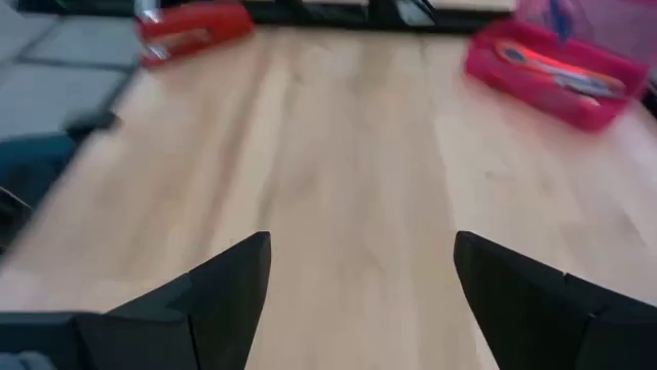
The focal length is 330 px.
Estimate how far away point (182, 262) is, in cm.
30.3
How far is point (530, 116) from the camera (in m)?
0.439
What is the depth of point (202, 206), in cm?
34.2
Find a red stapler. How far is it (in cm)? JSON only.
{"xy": [181, 30], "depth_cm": 48.5}
